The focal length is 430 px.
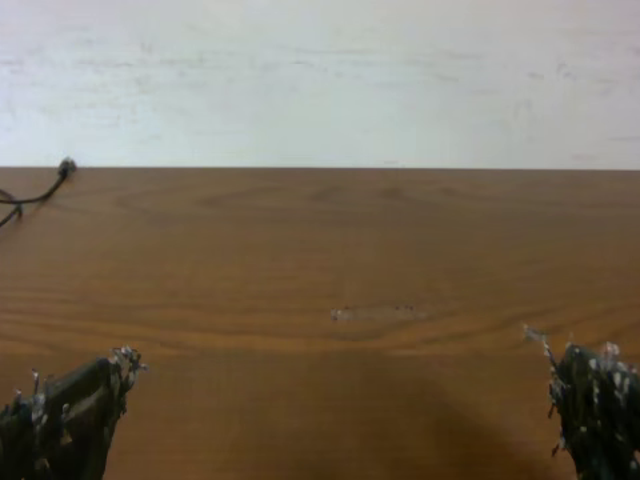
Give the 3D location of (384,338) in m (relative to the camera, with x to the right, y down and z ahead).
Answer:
(0.050, 0.076, 0.336)

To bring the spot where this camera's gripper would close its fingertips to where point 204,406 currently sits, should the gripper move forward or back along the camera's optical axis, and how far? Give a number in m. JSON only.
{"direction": "forward", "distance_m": 0.189}

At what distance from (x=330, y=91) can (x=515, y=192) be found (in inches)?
10.71

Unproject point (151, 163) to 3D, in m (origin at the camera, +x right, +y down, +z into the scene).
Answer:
(-0.238, -0.109, 0.613)

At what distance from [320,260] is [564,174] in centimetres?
40.2

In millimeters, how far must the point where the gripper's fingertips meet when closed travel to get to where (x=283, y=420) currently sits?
199

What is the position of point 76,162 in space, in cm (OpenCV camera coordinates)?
(-34.4, -11.1, 61.4)

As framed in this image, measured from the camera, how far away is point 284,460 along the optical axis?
0.829ft

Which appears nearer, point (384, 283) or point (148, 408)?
point (148, 408)

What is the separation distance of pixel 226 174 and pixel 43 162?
26.5cm

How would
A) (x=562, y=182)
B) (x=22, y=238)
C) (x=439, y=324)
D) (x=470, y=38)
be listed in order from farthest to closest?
(x=562, y=182), (x=470, y=38), (x=22, y=238), (x=439, y=324)

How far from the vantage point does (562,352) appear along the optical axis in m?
0.32

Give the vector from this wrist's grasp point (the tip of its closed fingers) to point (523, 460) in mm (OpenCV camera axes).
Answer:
(118, 95, 156)

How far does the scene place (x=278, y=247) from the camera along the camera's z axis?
0.44m

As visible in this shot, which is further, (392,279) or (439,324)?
(392,279)

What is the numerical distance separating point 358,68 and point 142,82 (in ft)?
0.91

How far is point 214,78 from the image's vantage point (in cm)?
55.2

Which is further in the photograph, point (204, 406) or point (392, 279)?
point (392, 279)

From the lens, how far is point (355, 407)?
283mm

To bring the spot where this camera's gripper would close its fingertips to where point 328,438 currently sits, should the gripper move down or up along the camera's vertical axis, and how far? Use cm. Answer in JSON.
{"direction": "down", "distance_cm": 8.7}

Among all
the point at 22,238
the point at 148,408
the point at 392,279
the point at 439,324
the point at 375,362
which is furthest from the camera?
the point at 22,238

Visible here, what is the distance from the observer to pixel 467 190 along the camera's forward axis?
1.816 feet

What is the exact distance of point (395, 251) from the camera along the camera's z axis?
0.44 metres

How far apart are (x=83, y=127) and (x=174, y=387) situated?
446mm

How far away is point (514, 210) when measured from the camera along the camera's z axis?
20.03 inches

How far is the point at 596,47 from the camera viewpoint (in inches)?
20.78

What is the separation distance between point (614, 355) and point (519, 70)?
0.38 meters
